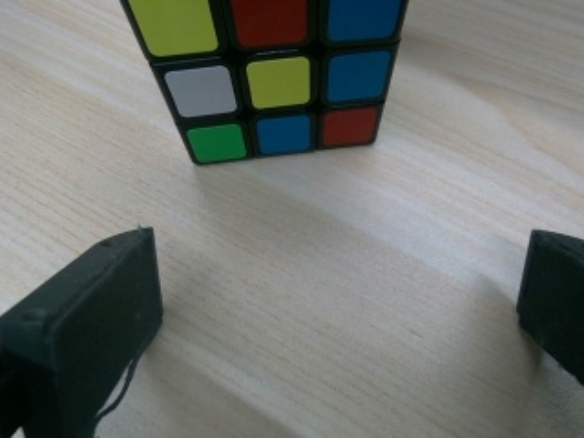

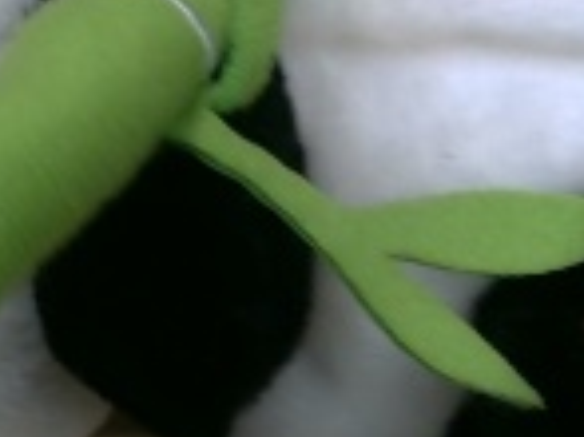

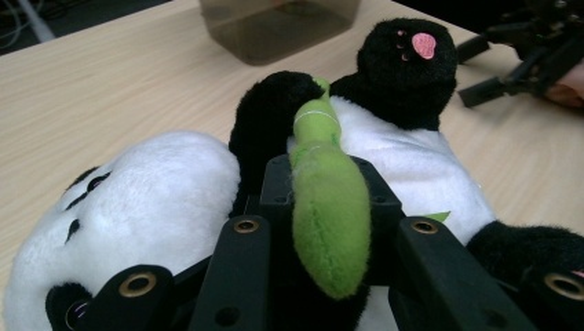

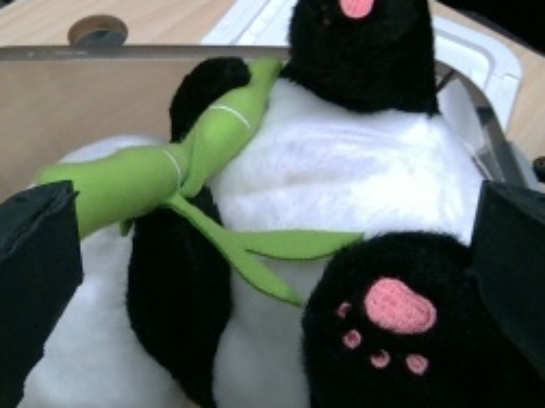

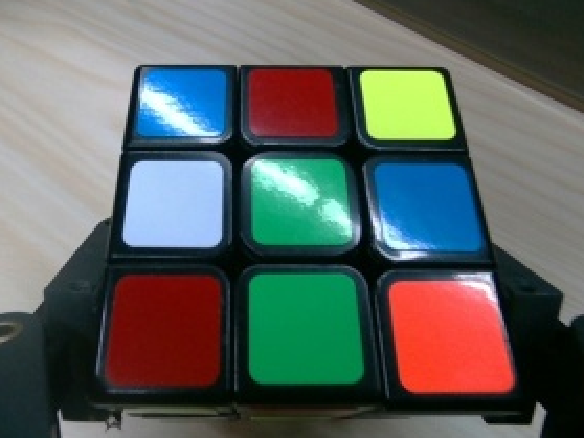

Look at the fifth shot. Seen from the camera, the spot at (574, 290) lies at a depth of 14.6 cm.
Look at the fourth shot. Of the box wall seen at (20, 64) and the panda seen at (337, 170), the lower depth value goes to the panda.
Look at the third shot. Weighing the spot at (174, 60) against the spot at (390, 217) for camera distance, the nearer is the spot at (390, 217).
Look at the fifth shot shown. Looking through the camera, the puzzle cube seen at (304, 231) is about 7.0 cm away.
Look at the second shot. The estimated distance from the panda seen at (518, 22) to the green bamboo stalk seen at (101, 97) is 5.7 cm.
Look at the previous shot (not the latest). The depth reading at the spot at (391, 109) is 14.5 cm.
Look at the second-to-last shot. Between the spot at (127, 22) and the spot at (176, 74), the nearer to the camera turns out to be the spot at (176, 74).
